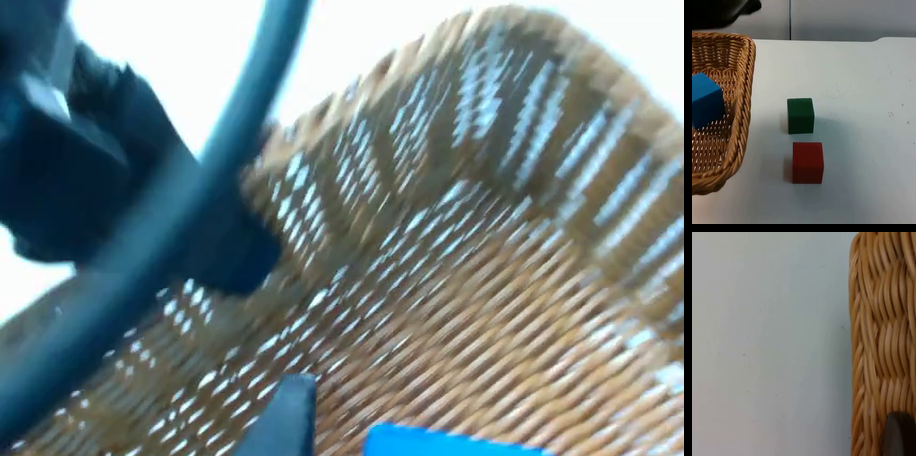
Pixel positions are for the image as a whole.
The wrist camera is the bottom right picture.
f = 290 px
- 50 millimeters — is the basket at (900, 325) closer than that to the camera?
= No.
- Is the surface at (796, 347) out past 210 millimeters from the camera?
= Yes.
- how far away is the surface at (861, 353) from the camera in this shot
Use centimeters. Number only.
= 14.1
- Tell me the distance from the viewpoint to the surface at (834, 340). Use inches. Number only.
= 12.3
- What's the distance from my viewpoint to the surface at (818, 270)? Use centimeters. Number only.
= 31.0
